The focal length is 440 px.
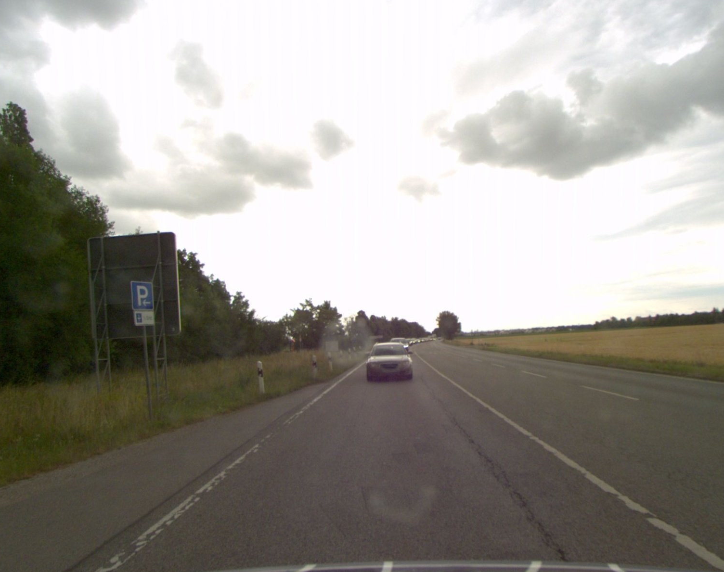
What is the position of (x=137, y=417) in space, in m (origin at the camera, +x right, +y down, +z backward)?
(-4.87, 2.90, -9.63)

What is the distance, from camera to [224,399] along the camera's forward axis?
43.2ft

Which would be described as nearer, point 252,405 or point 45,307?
point 252,405

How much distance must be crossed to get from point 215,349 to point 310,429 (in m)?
26.8

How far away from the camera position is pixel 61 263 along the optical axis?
17370 millimetres

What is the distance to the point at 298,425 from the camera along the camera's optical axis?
8.50m

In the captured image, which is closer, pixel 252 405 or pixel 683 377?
pixel 252 405

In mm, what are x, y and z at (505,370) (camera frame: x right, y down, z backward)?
(7006, 4084, -20423)

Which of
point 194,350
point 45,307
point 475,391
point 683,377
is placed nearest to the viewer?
point 475,391

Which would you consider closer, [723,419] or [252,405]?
[723,419]

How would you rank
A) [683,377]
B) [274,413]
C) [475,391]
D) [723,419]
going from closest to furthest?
[723,419] < [274,413] < [475,391] < [683,377]

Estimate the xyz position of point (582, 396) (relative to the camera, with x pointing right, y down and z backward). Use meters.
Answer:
(5.94, 2.94, -11.07)

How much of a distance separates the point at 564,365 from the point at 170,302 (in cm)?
1881

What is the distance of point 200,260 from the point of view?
49.6 m

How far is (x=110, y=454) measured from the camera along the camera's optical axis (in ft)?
23.9

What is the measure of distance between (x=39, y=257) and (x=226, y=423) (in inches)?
612

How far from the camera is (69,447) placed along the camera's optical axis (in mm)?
7696

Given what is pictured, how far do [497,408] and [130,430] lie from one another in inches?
308

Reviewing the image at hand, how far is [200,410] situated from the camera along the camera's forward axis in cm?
1102

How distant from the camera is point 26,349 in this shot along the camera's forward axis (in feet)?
57.7

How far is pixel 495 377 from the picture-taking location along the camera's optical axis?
659 inches

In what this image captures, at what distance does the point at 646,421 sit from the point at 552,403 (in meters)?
2.60

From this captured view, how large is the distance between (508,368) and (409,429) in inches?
592
